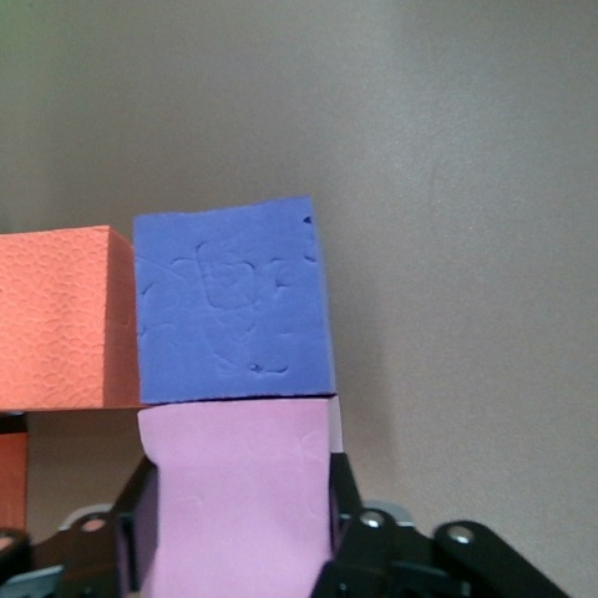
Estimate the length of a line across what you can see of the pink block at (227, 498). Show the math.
True size ≈ 4.9 cm
Edges: (159, 499), (327, 498)
Apparent size = √((327 - 159)² + (499 - 498)²) = 168 px
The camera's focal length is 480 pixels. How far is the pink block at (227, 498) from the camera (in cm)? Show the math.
Distance = focal length · true size / apparent size = 480 · 4.9 / 168 = 14.0 cm
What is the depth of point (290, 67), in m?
0.23
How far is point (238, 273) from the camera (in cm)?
15.0
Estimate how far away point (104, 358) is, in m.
0.15
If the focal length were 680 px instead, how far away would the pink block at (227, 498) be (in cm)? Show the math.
Distance = focal length · true size / apparent size = 680 · 4.9 / 168 = 19.8 cm
